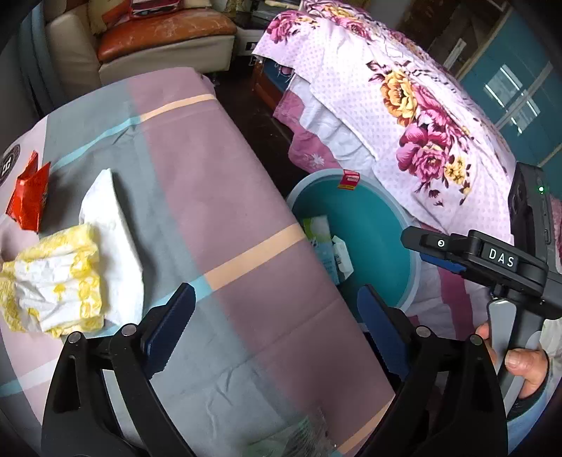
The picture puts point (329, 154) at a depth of 0.539 metres.
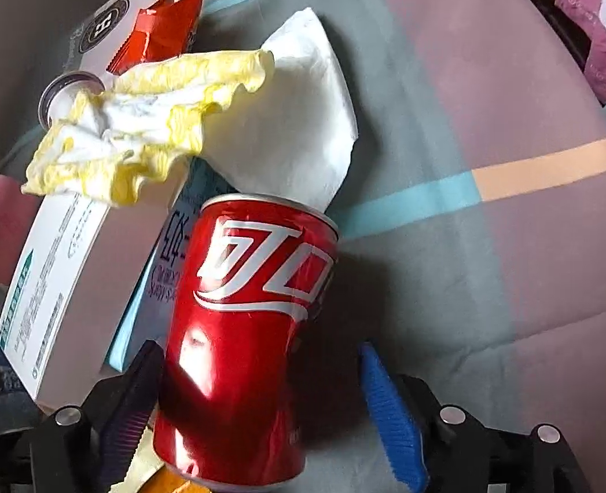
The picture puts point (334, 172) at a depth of 0.154 metres.
